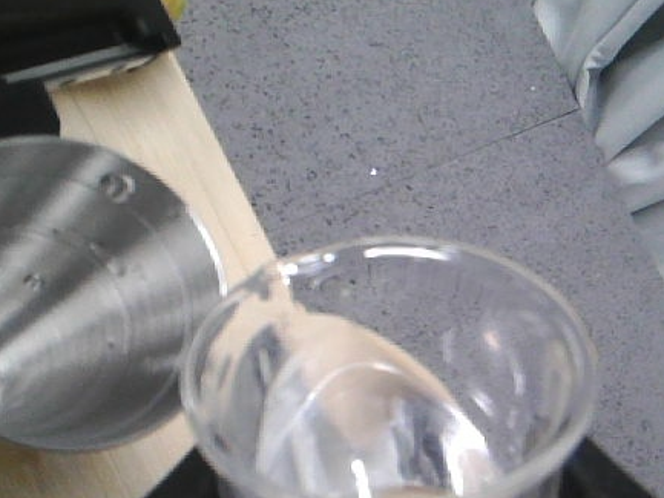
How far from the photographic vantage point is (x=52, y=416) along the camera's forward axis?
0.357 ft

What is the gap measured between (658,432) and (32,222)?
44.7cm

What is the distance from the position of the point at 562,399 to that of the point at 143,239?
9.0 centimetres

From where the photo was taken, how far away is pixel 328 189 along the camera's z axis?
0.361 metres

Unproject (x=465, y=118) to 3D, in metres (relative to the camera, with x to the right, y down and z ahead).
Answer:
(0.080, -0.078, 0.447)

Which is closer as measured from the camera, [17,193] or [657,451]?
[17,193]

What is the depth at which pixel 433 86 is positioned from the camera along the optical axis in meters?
0.438

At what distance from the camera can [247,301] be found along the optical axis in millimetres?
136

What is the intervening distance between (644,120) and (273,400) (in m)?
0.434

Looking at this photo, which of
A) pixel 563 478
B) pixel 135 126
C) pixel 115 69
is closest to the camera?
pixel 563 478

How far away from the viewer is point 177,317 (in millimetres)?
122

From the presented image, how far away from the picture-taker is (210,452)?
0.330 feet

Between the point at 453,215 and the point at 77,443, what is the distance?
32.7cm

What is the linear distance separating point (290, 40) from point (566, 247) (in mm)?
217

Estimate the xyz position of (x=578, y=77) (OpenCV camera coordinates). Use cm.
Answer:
(17.5, -12.2, 52.7)

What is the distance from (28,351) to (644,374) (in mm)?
444

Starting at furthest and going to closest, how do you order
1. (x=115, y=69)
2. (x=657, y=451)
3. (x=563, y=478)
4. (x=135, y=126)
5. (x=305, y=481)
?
(x=657, y=451), (x=135, y=126), (x=115, y=69), (x=305, y=481), (x=563, y=478)

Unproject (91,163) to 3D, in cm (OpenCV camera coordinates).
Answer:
(-3.6, -1.3, 11.7)

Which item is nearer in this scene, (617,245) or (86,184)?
(86,184)

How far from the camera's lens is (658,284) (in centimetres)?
52.5

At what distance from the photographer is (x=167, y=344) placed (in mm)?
120

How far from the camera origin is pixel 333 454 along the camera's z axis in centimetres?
14.6

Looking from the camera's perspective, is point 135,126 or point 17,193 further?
point 135,126
